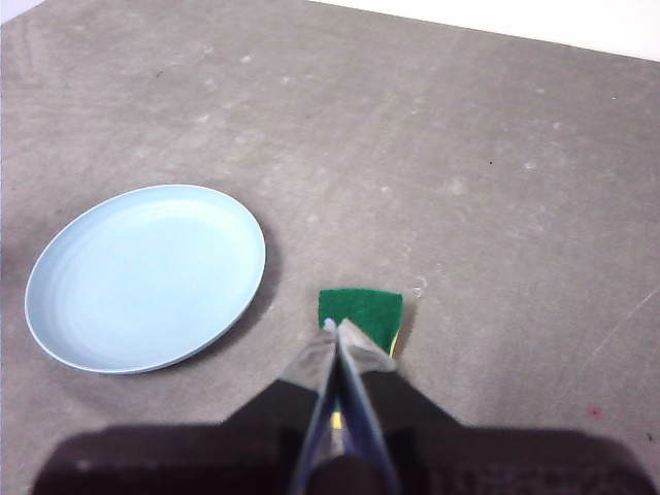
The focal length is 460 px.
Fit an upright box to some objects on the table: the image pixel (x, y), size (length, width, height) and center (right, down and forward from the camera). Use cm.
1. light blue plate: [143, 279], [19.8, 18.9, 1.9], [-16.2, 2.2, 42.5] cm

